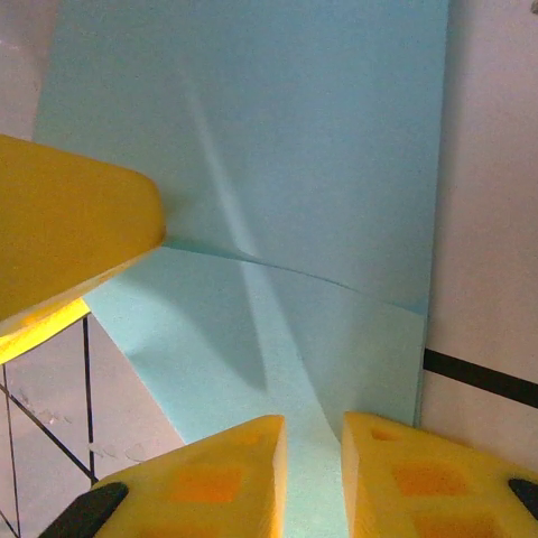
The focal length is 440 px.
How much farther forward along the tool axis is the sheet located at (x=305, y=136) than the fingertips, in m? About 0.027 m
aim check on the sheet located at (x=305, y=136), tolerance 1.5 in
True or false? False
